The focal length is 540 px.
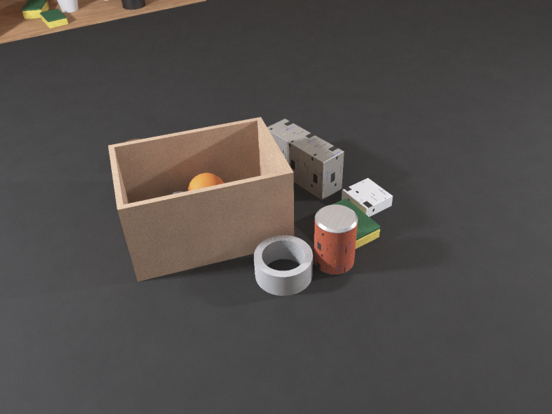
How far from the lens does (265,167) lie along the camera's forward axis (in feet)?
3.566

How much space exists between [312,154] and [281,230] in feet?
0.620

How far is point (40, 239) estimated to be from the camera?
1070 mm

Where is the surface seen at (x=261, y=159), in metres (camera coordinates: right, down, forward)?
(-0.029, -0.097, 1.109)

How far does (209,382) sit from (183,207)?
0.935 feet

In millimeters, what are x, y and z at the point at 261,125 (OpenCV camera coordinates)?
(-28, -158, 1053)

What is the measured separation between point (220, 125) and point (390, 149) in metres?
0.441

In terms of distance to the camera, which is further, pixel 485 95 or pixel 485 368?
pixel 485 95

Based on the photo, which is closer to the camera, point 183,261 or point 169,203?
point 169,203

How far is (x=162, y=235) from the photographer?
0.928 m

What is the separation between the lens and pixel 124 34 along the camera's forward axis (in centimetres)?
187.2

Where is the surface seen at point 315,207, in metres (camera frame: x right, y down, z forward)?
(0.083, 0.001, 1.123)

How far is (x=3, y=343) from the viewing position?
2.887 feet

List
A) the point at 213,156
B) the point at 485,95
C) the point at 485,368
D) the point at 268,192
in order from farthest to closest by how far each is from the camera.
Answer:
the point at 485,95 > the point at 213,156 > the point at 268,192 > the point at 485,368

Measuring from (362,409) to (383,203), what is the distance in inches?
17.75

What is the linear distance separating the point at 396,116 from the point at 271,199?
0.589 m

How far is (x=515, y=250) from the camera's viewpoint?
100.9cm

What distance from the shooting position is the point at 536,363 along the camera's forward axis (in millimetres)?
822

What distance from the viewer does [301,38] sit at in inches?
70.92

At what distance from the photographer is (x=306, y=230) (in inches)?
42.12

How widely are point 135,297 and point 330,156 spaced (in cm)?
46.8

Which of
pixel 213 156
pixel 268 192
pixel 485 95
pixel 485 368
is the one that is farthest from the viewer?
pixel 485 95

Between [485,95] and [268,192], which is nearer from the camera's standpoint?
[268,192]
